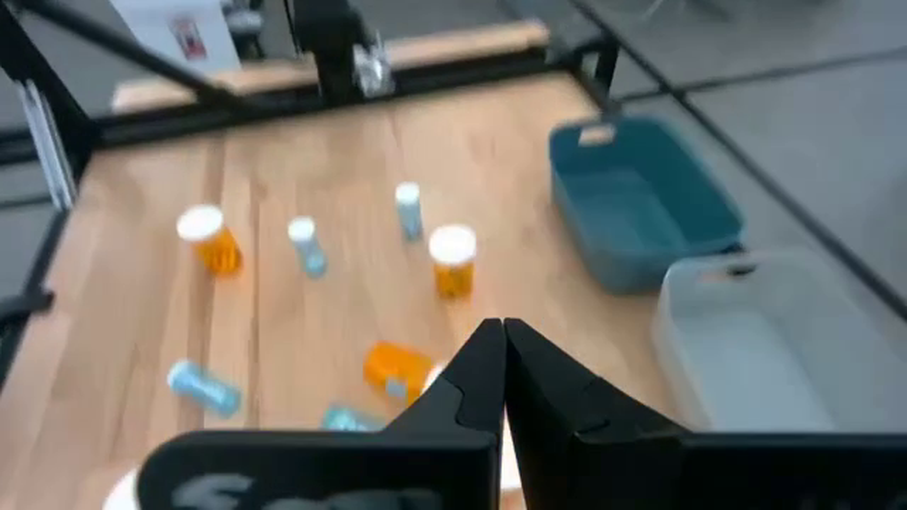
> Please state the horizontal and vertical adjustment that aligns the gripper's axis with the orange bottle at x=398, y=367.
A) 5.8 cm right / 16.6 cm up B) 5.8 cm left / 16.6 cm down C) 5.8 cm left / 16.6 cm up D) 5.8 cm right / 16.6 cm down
B)
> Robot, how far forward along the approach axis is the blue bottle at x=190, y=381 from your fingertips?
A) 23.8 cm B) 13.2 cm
A)
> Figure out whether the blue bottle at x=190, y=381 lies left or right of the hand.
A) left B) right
A)
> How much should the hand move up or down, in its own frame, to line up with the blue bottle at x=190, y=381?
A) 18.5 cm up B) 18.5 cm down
B)
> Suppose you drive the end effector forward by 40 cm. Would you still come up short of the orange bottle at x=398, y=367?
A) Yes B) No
B)
